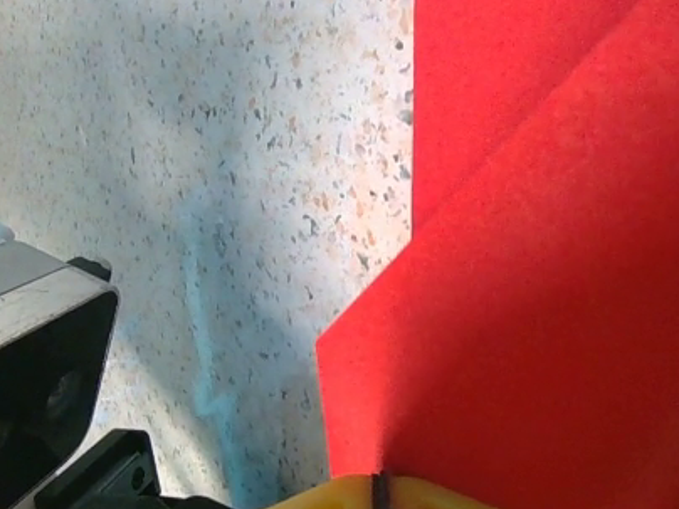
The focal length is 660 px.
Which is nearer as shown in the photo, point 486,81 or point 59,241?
point 486,81

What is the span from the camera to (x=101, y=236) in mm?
270

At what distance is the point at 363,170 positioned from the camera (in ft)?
0.394

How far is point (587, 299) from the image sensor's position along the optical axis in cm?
7.3

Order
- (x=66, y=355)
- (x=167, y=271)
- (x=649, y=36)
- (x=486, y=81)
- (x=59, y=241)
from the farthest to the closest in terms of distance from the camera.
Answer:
(x=59, y=241) > (x=167, y=271) > (x=66, y=355) > (x=486, y=81) > (x=649, y=36)

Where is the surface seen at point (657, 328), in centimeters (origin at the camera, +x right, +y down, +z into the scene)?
(3.5, 0.8, 6.9)

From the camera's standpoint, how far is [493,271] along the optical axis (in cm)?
8.0

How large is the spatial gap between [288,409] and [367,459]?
6.7cm

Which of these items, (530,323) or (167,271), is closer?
(530,323)

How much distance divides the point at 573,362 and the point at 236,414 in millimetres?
130

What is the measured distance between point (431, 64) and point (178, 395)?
16.7cm

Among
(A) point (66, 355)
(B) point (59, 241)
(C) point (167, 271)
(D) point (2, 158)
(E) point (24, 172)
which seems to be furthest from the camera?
(D) point (2, 158)

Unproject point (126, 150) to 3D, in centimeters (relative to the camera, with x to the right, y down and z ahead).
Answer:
(-7.1, -3.5, 22.6)

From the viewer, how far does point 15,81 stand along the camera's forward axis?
1.152 ft

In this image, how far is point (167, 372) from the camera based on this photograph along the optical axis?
0.232 m

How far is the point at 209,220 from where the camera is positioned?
0.591 ft

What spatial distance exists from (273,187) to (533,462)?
88 millimetres

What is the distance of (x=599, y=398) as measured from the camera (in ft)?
0.245

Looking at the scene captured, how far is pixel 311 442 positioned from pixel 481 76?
99 mm

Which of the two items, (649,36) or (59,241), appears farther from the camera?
(59,241)

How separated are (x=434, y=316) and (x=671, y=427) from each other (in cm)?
3.1

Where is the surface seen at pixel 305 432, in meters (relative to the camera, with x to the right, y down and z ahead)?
(-0.008, 0.042, 0.156)

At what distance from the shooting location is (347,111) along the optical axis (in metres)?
0.121
